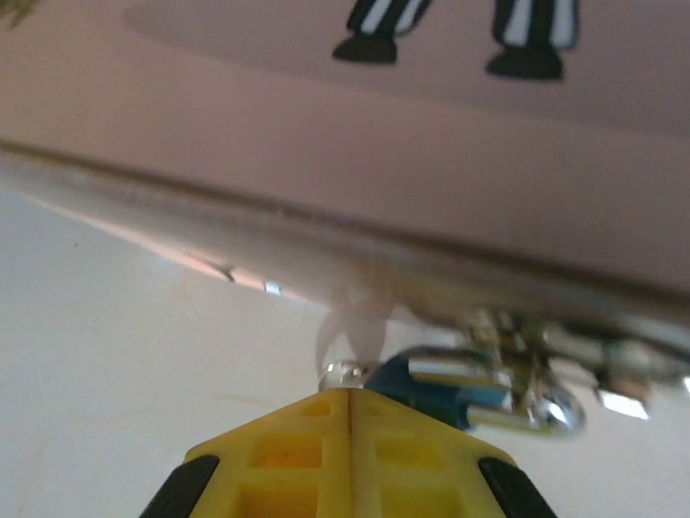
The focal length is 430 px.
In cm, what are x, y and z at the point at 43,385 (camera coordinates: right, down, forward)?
(-9.8, 4.2, 13.8)

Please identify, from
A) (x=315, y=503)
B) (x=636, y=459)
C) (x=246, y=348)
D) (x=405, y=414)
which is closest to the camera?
(x=315, y=503)

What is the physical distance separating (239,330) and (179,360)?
2.1cm

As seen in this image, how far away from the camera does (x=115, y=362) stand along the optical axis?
13.4cm

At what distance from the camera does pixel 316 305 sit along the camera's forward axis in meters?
0.125

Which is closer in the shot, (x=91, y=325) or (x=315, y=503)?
(x=315, y=503)

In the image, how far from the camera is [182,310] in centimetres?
13.4

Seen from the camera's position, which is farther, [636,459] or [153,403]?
[153,403]

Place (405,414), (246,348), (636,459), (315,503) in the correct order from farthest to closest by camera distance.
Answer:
(246,348) → (636,459) → (405,414) → (315,503)

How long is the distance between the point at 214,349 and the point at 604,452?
0.107 meters

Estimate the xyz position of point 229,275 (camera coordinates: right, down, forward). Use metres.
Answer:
(-0.035, 0.005, 0.131)

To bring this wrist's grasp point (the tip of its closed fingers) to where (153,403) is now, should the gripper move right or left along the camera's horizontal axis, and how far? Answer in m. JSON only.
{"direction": "left", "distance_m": 0.059}

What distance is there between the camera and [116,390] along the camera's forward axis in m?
0.132

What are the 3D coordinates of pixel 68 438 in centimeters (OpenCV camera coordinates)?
(-8.6, 5.6, 13.1)

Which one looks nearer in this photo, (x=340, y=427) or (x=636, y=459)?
(x=340, y=427)

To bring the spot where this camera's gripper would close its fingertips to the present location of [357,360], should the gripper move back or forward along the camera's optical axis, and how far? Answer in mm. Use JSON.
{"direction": "forward", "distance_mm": 25}

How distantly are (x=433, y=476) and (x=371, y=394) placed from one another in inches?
1.08

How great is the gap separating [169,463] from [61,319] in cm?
6.2

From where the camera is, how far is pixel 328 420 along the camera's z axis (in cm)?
7.6

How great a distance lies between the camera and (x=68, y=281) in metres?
0.146

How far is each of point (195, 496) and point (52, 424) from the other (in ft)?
0.360

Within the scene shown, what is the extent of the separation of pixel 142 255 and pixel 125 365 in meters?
0.036

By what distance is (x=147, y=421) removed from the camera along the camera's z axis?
127mm

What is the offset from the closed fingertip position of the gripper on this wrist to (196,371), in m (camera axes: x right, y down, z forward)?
(-0.046, 0.000, 0.034)

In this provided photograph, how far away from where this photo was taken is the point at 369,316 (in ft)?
0.395

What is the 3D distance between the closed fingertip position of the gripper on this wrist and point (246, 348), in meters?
0.045

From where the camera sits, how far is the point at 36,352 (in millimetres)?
141
